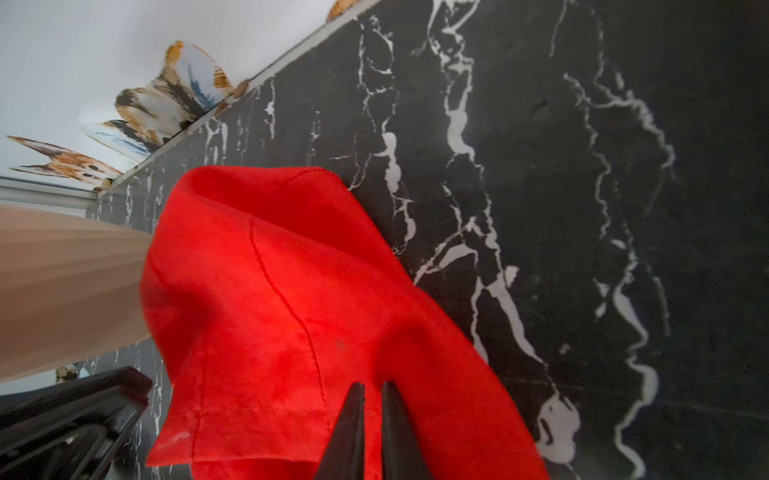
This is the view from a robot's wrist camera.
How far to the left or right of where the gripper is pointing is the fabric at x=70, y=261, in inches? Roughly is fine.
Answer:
9 left
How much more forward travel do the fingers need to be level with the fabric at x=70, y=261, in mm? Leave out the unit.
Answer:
117
